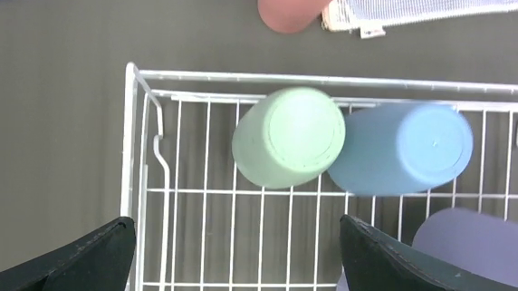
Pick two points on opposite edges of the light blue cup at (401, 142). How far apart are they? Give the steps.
Real size ~ 6.3 cm
Opposite edges: (401, 103), (401, 194)
Size in the image = 194 - 103 = 91 px
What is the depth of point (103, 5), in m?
0.35
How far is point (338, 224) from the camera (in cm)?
37.0
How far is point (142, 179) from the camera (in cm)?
35.1
